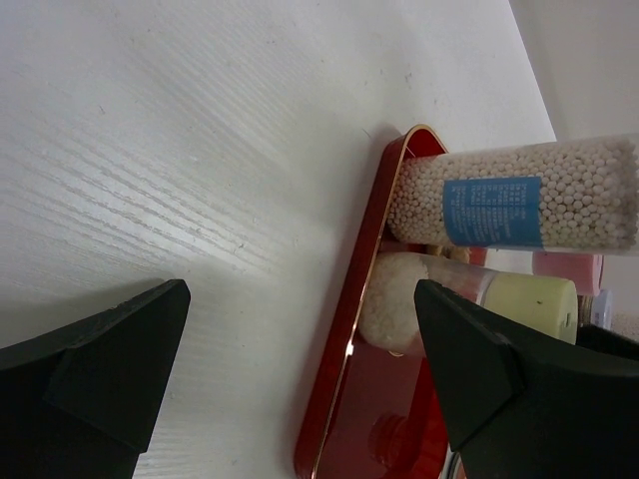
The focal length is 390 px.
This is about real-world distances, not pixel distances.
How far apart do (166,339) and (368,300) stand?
12.8 cm

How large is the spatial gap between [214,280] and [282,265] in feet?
0.130

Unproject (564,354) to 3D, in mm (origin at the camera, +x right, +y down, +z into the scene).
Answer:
(47, 20, 72)

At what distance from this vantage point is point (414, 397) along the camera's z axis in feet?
0.995

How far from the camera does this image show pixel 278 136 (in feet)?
0.628

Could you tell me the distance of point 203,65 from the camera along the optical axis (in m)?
0.160

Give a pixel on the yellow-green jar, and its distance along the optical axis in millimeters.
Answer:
(526, 302), 178 millimeters

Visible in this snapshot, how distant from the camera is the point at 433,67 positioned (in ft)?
0.995

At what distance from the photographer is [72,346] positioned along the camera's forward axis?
85 millimetres

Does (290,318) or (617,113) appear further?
(617,113)

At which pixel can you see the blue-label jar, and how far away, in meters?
[509,194], 0.198 meters

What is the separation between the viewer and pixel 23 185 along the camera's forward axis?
0.388ft

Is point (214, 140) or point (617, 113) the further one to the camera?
point (617, 113)

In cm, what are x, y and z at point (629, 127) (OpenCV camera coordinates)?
(46.3, -17.2, 56.2)

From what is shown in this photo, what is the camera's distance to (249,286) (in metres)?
0.183

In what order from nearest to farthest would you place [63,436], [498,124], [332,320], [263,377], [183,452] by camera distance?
1. [63,436]
2. [183,452]
3. [263,377]
4. [332,320]
5. [498,124]

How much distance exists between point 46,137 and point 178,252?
2.33 inches

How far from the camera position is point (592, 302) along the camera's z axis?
405 mm

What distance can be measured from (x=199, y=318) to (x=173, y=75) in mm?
99
